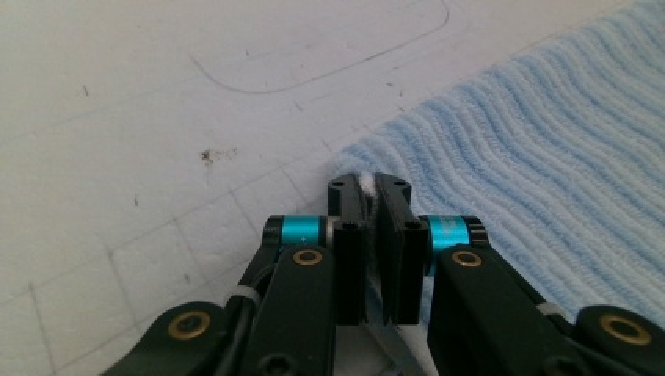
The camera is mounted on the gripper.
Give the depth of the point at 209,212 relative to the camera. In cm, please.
Measured from the camera, the point at 209,212 is 11.2 centimetres away.
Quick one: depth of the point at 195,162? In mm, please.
The estimated depth of the point at 195,162 from the camera is 121 millimetres.
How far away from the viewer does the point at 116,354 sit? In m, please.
Along the camera's viewing axis, the point at 116,354 is 0.088 metres out.
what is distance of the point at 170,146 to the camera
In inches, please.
Measured from the camera, the point at 170,146 is 4.9 inches away.
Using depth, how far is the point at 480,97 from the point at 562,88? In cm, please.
Between the point at 480,97 and the point at 562,88, the distance is 4.8 centimetres.
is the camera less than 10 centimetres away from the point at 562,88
No.
